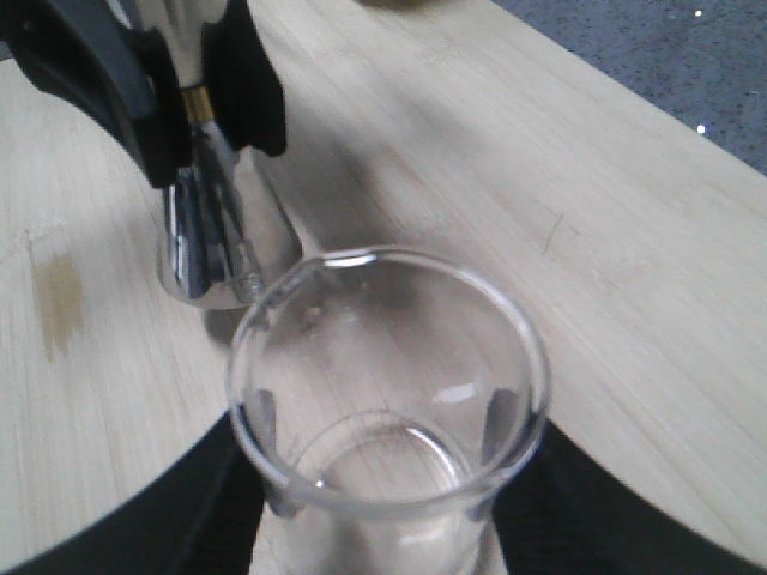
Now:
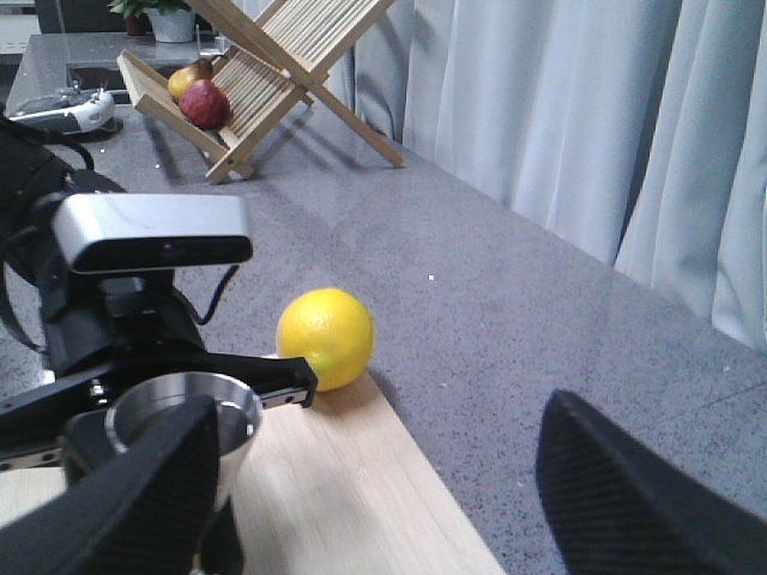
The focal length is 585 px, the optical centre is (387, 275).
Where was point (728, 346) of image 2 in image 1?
out of view
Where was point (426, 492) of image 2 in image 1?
[543, 56]
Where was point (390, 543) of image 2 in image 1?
[507, 104]
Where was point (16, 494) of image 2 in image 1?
[44, 117]
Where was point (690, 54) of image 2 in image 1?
out of view
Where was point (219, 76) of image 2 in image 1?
out of view
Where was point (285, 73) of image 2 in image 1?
out of view
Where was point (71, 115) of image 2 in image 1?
out of view
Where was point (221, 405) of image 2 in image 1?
on the gripper
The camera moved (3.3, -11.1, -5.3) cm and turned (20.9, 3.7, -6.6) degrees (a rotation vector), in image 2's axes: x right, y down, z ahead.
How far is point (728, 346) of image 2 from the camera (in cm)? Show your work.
In image 1: out of view, so can't triangulate
Depth by eye ≈ 50.1 cm
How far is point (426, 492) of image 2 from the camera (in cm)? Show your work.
In image 1: (543, 56)
Lens distortion: small
Corrected for the turn = (543, 56) rotated by (-20.9, -3.7, 6.6) degrees = (505, 295)
Parallax in y = 295 − 492 = -197 px
Pixels from centre = 295 − 275 = 20 px
Depth = (focal length × move down − pixels from centre × move ahead) / parallax = (585 × (-11.1) − 20 × (-5.3)) / (-197) = (-6493.5 − (-106)) / (-197) = -6387.5 / (-197) = 32.4 cm
